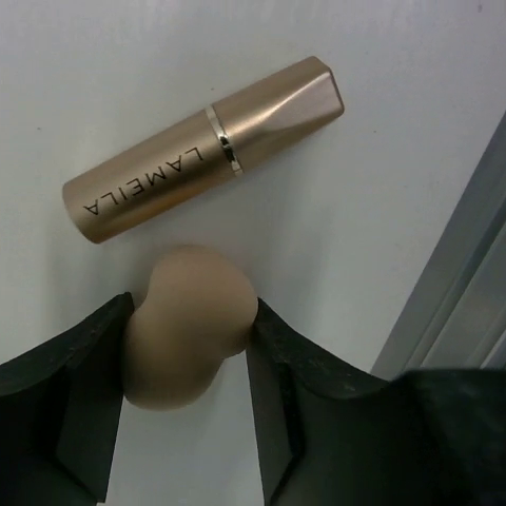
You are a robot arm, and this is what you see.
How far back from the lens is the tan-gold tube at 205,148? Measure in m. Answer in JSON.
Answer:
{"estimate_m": 0.111}
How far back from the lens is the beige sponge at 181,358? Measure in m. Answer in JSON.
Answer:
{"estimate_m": 0.122}
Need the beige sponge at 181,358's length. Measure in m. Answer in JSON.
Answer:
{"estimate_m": 0.052}
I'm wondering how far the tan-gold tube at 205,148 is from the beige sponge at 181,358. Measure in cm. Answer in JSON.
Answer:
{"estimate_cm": 6.1}
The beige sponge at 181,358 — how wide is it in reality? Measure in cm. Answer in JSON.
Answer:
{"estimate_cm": 3.4}
